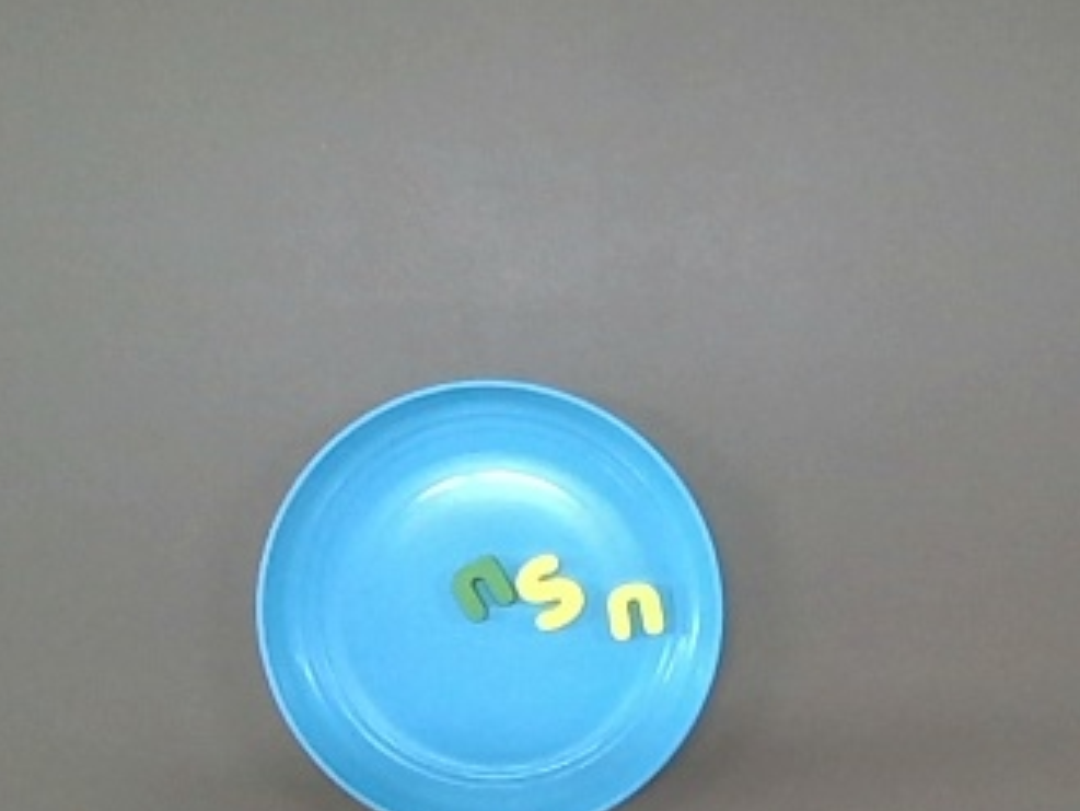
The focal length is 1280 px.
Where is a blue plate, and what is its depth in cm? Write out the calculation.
Position in the image: (490, 605)
Edge pixels: (327, 447), (654, 774)
Span in pixels = √((654 - 327)² + (774 - 447)²) = 462 px
Real span ≈ 19.7 cm
Depth = focal length × real span / span in pixels = 1280 × 19.7 / 462 = 54.6 cm
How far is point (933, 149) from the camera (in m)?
0.555
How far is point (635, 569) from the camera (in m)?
0.557
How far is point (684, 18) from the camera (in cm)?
54.8
